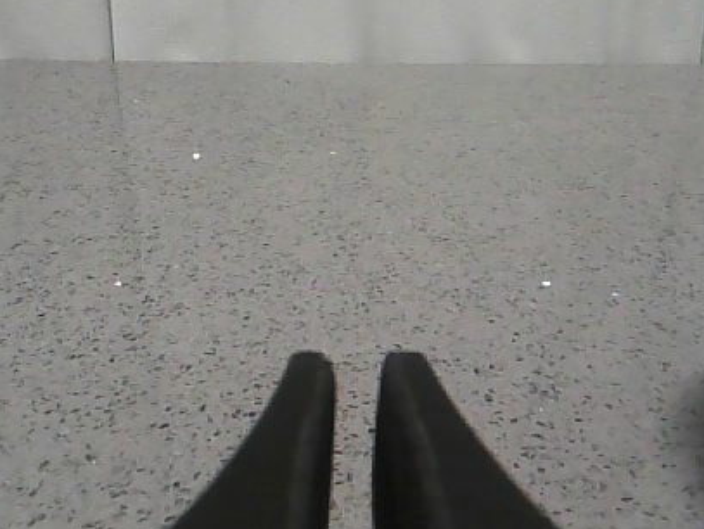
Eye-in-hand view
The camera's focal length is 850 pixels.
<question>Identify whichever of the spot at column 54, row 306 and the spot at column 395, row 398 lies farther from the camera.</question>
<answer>The spot at column 54, row 306.</answer>
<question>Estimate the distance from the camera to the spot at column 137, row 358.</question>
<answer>29.2 cm.</answer>
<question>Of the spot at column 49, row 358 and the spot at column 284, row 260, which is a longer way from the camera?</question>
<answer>The spot at column 284, row 260.</answer>
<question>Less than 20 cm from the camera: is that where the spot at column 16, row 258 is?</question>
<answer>No.</answer>
